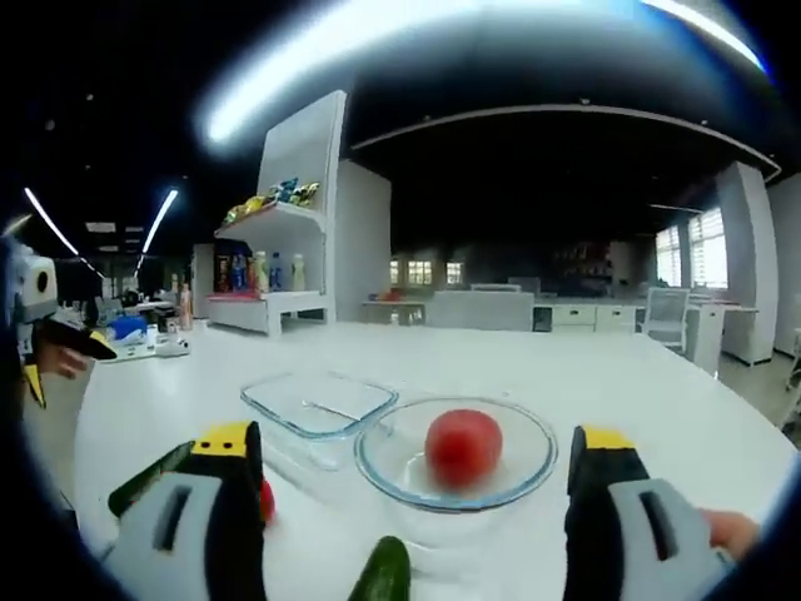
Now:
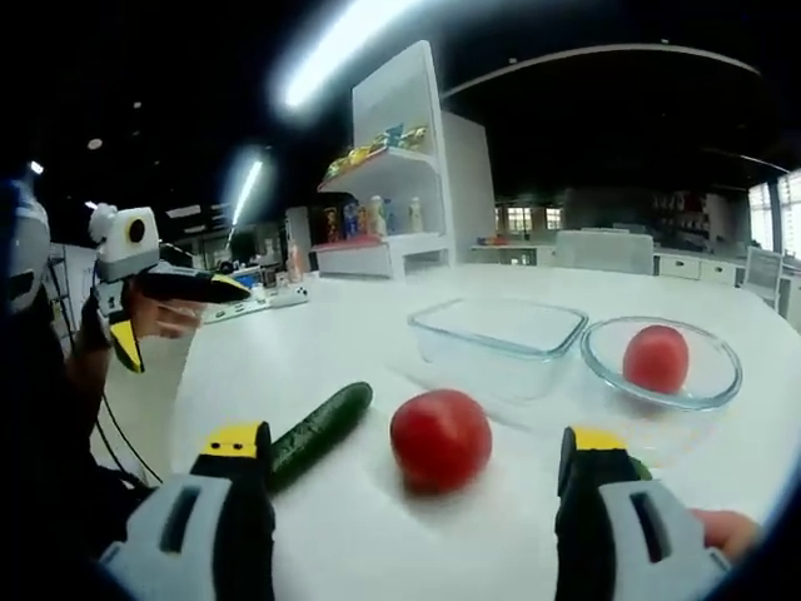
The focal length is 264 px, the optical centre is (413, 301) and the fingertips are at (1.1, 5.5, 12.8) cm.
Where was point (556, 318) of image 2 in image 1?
[370, 394]
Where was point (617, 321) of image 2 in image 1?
[425, 402]
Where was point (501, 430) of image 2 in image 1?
[295, 495]
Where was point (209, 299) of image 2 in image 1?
[89, 354]
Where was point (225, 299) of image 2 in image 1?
[101, 356]
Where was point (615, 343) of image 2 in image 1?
[419, 425]
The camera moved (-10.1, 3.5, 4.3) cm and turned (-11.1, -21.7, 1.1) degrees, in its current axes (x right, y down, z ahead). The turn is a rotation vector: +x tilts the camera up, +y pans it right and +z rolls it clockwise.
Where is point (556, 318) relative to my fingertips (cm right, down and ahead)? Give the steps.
In image 1: (370, 394)
Lens distortion: too large to triangulate
Estimated depth ≈ 28.8 cm
Right of the camera ≈ 17.4 cm
Down from the camera ≈ 2.1 cm
Offset = (right, down, depth) - fingertips = (17.4, 2.1, 28.8) - (1.1, 5.5, 12.8) = (16.3, -3.4, 16.0) cm
Would the fingertips close on that exact spot? no
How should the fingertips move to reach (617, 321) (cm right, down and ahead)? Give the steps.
In image 1: (425, 402)
Lens distortion: too large to triangulate
Estimated depth ≈ 21.8 cm
Right of the camera ≈ 21.6 cm
Down from the camera ≈ 2.1 cm
Offset = (right, down, depth) - fingertips = (21.6, 2.1, 21.8) - (1.1, 5.5, 12.8) = (20.5, -3.4, 9.0) cm
Would the fingertips close on that exact spot? no
